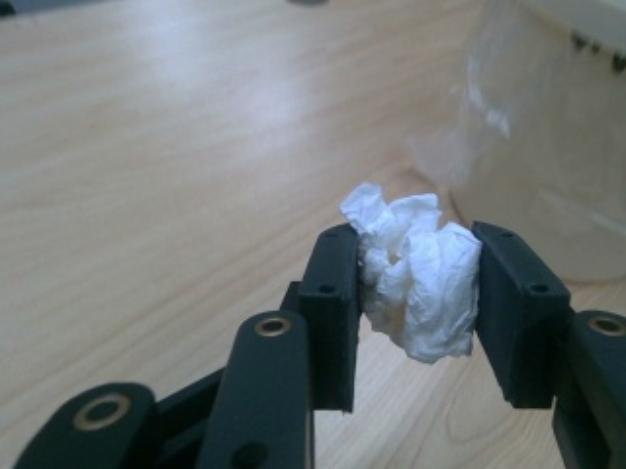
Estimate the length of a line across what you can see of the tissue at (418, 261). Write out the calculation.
Physical span ≈ 3.7 cm
Opposite edges: (404, 199), (440, 357)
Span in pixels = sqrt((440 - 404)^2 + (357 - 199)^2) = 162 px
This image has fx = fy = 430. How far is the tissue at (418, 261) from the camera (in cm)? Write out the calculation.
Depth = focal length * physical span / span in pixels = 430 * 3.7 / 162 = 9.8 cm
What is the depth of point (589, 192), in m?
0.181
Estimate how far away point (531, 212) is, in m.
0.205
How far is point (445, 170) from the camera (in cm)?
27.7
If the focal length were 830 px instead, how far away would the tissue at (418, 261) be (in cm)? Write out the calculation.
Depth = focal length * physical span / span in pixels = 830 * 3.7 / 162 = 19.0 cm
